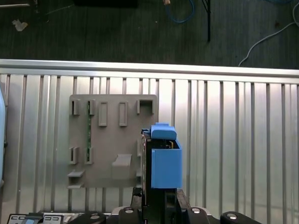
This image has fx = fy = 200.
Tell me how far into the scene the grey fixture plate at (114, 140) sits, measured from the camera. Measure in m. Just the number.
0.46
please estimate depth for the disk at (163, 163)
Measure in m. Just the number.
0.12
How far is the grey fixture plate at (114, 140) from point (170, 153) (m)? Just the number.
0.35
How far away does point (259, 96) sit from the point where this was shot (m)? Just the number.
0.49
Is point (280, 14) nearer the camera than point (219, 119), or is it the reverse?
point (219, 119)
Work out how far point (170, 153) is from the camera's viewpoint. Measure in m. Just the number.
0.12
